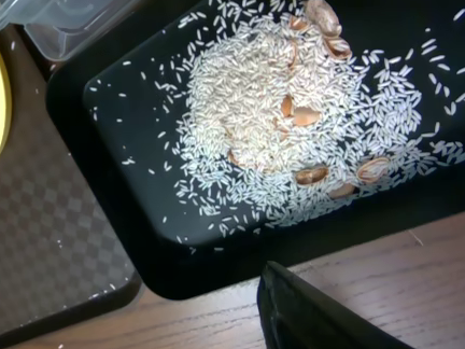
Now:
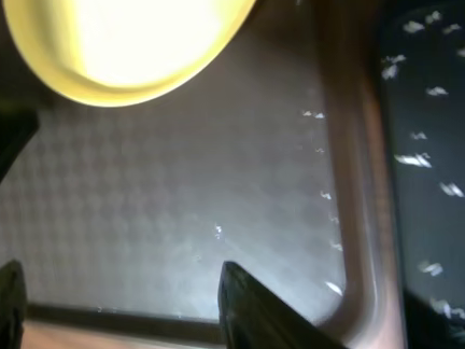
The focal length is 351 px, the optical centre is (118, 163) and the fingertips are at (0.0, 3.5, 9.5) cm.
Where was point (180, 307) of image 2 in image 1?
[64, 302]
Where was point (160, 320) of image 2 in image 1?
[58, 314]
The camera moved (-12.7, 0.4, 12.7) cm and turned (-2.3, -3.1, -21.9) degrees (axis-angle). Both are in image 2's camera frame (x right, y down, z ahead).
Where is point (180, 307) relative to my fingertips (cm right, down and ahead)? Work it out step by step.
Same point in image 1: (64, 302)
Lens distortion: small
With the camera's turn undone = (64, 302) rotated by (2.3, 3.1, 21.9) degrees = (39, 259)
Disparity in x = 39 - 180 = -141 px
Pixels from centre = 39 - 118 = -79 px
Depth = (focal length * move right - pixels from centre * move ahead) / disparity = (351 * (-12.7) - (-79) * 12.7) / (-141) = (-4457.7 - (-1003.3)) / (-141) = -3454.4 / (-141) = 24.5 cm
Right of the camera = (x - centre x) * depth / focal length = (180 - 118) * 24.5 / 351 = 4.3 cm
Down from the camera = (y - centre y) * depth / focal length = (307 - 163) * 24.5 / 351 = 10.1 cm
From the fingertips = (right, down, depth) - fingertips = (4.3, 10.1, 24.5) - (0.0, 3.5, 9.5) = (4.3, 6.6, 15.0) cm
Between the fingers? no
